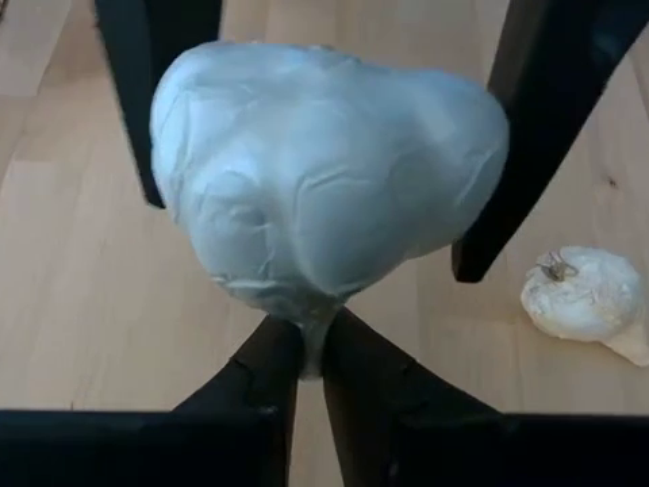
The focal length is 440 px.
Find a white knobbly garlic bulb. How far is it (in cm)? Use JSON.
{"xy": [329, 154], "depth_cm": 5.4}
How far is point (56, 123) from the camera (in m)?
0.264
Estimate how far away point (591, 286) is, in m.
0.179
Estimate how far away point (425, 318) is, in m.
0.213
